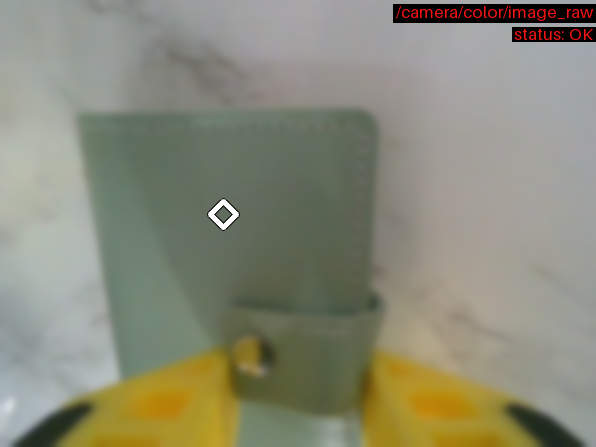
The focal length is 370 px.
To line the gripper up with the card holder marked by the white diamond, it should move 1.7 centimeters to the left and 4.1 centimeters up.
